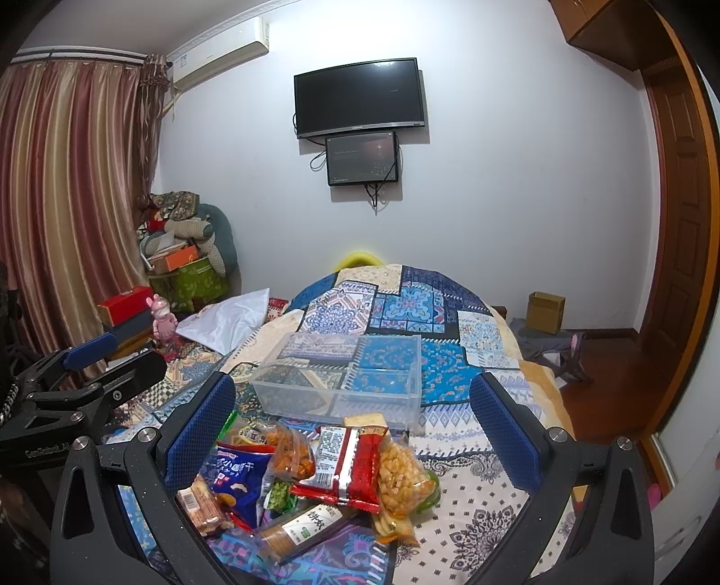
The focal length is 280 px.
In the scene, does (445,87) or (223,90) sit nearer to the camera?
(445,87)

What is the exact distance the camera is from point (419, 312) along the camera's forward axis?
0.712m

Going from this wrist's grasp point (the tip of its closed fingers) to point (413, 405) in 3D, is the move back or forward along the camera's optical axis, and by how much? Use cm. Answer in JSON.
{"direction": "forward", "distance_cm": 21.0}

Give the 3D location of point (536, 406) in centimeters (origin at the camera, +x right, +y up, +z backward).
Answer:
(30.1, -17.5, -35.8)

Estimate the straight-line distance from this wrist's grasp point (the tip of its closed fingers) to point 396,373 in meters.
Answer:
0.388

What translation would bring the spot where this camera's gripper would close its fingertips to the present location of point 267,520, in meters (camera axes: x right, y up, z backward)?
(-0.094, -0.209, -0.096)

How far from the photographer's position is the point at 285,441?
283 millimetres

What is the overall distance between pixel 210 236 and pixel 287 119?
912 mm

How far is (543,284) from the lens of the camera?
1.414m

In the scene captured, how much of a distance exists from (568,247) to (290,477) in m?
1.786

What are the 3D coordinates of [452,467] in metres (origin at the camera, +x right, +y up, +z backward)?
(0.127, -0.211, -0.287)

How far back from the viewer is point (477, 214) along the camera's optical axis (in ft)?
4.541

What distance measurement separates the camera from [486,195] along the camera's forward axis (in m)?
1.330

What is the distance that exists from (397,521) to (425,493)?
0.136 ft

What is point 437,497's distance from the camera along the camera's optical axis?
25.0 cm

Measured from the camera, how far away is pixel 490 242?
4.655 feet

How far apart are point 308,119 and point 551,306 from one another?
164.5 cm

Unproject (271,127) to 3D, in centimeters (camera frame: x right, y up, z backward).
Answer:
(-51.1, 108.3, -146.7)

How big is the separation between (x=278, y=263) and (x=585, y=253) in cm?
200.8

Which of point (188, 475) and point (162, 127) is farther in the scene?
point (162, 127)

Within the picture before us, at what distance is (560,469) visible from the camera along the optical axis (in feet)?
0.152

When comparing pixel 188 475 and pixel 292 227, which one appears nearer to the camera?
pixel 188 475

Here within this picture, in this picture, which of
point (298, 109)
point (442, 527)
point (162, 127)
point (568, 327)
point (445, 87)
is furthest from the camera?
point (162, 127)

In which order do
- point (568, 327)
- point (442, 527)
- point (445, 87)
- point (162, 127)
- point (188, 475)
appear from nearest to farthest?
point (188, 475)
point (442, 527)
point (445, 87)
point (568, 327)
point (162, 127)

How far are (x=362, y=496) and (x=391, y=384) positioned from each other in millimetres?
260

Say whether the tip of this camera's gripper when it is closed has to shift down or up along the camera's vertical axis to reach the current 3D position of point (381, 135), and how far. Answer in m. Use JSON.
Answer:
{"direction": "up", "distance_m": 0.898}

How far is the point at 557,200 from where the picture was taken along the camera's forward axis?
1.207 m
